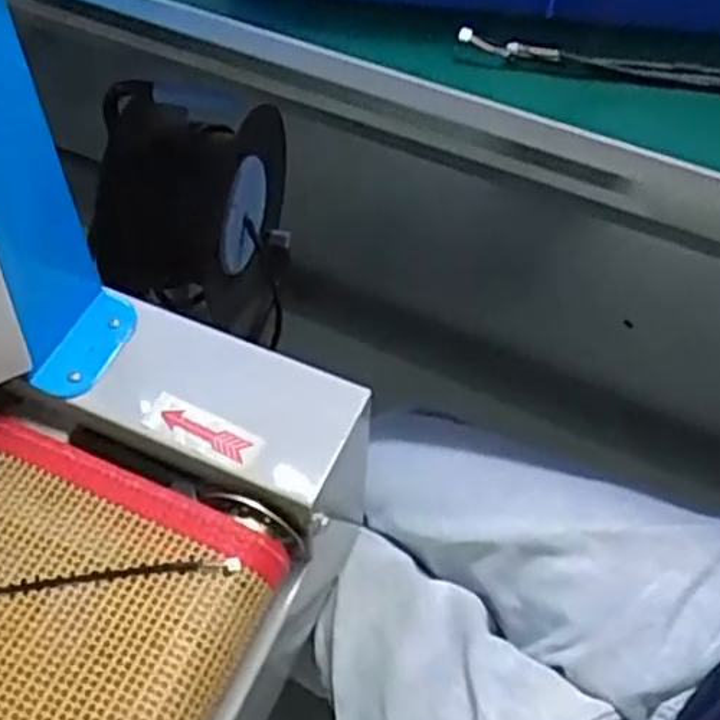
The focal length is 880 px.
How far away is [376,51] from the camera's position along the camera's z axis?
1.757 ft

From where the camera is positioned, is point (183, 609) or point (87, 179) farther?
point (87, 179)

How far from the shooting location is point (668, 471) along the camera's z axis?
1.323m

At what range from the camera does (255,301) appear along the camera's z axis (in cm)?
125.5

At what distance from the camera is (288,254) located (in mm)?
1300

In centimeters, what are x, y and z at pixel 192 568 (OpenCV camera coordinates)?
(-9.1, 11.2, 47.0)

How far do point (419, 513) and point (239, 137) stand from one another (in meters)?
0.677

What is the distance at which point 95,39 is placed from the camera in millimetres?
1558

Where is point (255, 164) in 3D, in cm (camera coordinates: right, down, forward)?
(-14.1, -25.7, 116.2)

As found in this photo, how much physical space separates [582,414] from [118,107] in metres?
0.800

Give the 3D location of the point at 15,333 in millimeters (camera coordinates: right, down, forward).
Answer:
(-196, -15, 488)

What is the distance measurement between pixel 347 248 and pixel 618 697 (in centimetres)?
89.6

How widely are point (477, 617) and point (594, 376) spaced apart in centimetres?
82.8

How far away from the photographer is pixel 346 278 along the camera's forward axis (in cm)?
134.1

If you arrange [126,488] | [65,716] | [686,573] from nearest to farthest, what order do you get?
1. [65,716]
2. [126,488]
3. [686,573]

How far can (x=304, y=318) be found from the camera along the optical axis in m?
1.316

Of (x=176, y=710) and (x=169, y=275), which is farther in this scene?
(x=169, y=275)

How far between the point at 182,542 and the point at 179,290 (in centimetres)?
80.0

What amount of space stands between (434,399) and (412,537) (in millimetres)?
726

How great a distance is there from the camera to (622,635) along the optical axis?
552 mm

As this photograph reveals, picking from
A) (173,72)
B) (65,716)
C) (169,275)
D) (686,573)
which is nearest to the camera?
(65,716)

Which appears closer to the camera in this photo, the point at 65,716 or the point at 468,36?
the point at 65,716

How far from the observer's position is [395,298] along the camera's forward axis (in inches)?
53.66
